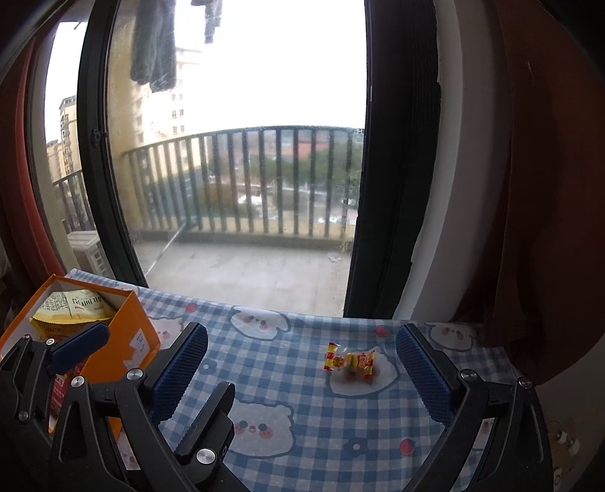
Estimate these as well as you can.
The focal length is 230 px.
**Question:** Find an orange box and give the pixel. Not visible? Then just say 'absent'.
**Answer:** (128, 337)

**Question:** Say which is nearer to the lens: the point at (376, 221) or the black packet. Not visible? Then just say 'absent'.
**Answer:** absent

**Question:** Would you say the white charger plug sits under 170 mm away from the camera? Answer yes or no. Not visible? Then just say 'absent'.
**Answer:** absent

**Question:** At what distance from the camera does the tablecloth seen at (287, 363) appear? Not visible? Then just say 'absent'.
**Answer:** 307 mm

